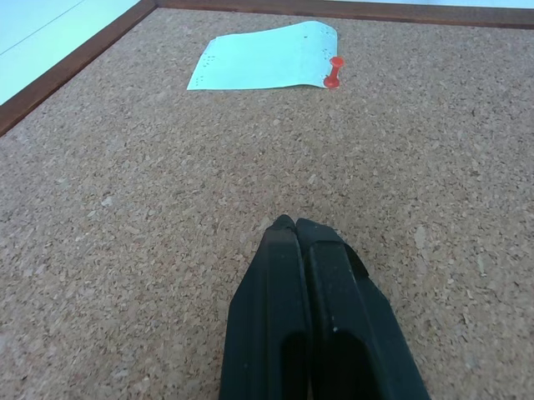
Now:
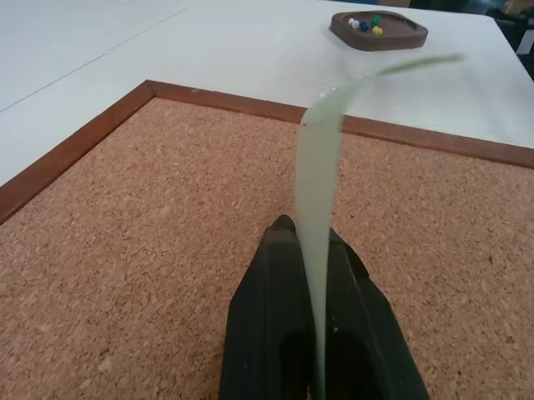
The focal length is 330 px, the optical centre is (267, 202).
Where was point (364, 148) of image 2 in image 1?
[359, 29]
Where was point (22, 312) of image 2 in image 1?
[48, 171]
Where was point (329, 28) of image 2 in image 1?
out of view
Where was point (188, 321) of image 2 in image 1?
[178, 170]
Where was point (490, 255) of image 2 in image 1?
[473, 108]
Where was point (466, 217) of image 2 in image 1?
[456, 78]
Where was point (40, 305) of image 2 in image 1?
[61, 166]
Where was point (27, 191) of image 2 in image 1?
[49, 90]
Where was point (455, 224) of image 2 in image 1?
[443, 85]
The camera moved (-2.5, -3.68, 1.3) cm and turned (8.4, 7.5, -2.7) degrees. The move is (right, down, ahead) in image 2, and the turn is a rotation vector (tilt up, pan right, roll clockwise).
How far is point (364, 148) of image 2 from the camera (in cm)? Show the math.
In image 1: (359, 29)
Lens distortion: small
Without the rotation = (359, 29) rotated by (-8.4, -7.5, 2.7) degrees = (316, 93)
Parallax in y = 93 - 148 = -55 px
Pixels from centre = 93 - 202 = -109 px
Depth = (focal length * move down - pixels from centre * move ahead) / parallax = (330 * (-3.68) - (-109) * 1.3) / (-55) = (-1214.4 - (-141.7)) / (-55) = -1072.7 / (-55) = 19.5 cm
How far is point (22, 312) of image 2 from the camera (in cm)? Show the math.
In image 1: (48, 171)
Lens distortion: small
Without the rotation = (48, 171) rotated by (-8.4, -7.5, 2.7) degrees = (-18, 206)
Parallax in y = 206 - 312 = -106 px
Pixels from centre = 206 - 202 = 4 px
Depth = (focal length * move down - pixels from centre * move ahead) / parallax = (330 * (-3.68) - 4 * 1.3) / (-106) = (-1214.4 - 5.2) / (-106) = -1219.6 / (-106) = 11.5 cm
